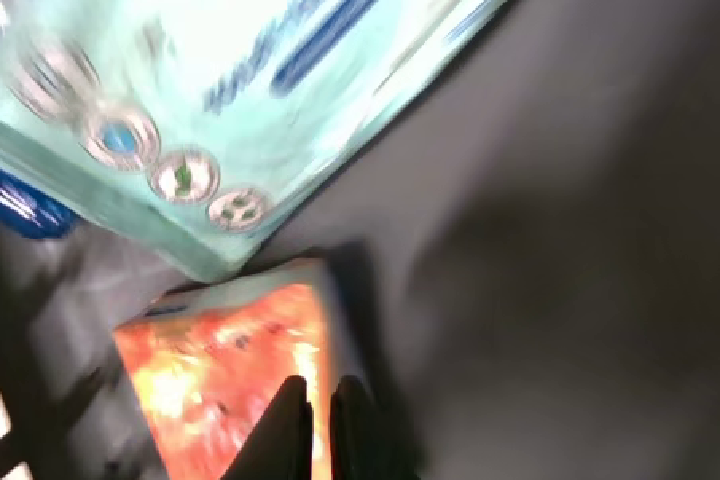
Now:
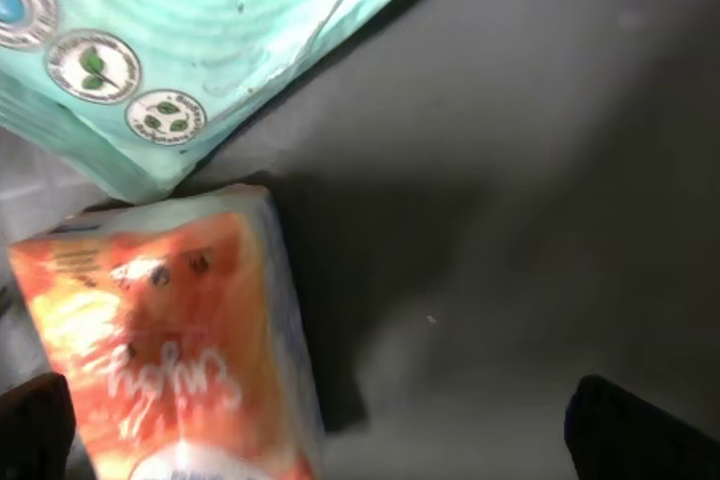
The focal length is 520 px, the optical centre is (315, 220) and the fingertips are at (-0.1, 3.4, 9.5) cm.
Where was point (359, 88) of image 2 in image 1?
[391, 169]
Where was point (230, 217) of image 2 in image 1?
[299, 287]
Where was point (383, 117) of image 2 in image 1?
[415, 190]
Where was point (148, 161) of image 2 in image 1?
[222, 247]
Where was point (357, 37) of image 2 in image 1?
[386, 130]
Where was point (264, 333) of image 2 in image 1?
[334, 382]
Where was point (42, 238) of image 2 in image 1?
[141, 320]
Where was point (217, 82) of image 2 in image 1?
[277, 178]
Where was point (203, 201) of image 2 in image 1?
[272, 276]
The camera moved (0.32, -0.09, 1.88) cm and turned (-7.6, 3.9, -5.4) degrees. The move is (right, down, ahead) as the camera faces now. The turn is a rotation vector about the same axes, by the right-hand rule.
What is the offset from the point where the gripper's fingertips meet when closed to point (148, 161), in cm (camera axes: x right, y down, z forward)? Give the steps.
In image 1: (222, 247)
Lens distortion: small
Corrected for the turn = (222, 247) rotated by (7.6, -3.9, 5.4) degrees = (186, 167)
Shift in x = 186 - 148 = 38 px
Pixels from centre = 186 - 315 = -129 px
Depth = (focal length * move right - pixels from centre * move ahead) / shift = (520 * 0.32 - (-129) * 1.88) / 38 = (166.4 - (-242.52)) / 38 = 408.92 / 38 = 10.8 cm
Right of the camera = (x - centre x) * depth / focal length = (148 - 315) * 10.8 / 520 = -3.5 cm
Down from the camera = (y - centre y) * depth / focal length = (161 - 220) * 10.8 / 520 = -1.2 cm
Offset = (right, down, depth) - fingertips = (-3.5, -1.2, 10.8) - (-0.1, 3.4, 9.5) = (-3.4, -4.6, 1.3) cm
Between the fingers? no
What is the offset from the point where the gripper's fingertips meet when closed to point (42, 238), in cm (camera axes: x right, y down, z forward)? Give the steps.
In image 1: (141, 320)
Lens distortion: small
Corrected for the turn = (141, 320) rotated by (7.6, -3.9, 5.4) degrees = (98, 233)
Shift in x = 98 - 42 = 56 px
Pixels from centre = 98 - 315 = -217 px
Depth = (focal length * move right - pixels from centre * move ahead) / shift = (520 * 0.32 - (-217) * 1.88) / 56 = (166.4 - (-407.96)) / 56 = 574.36 / 56 = 10.3 cm
Right of the camera = (x - centre x) * depth / focal length = (42 - 315) * 10.3 / 520 = -5.4 cm
Down from the camera = (y - centre y) * depth / focal length = (238 - 220) * 10.3 / 520 = 0.4 cm
Offset = (right, down, depth) - fingertips = (-5.4, 0.4, 10.3) - (-0.1, 3.4, 9.5) = (-5.3, -3.0, 0.8) cm
Between the fingers? no
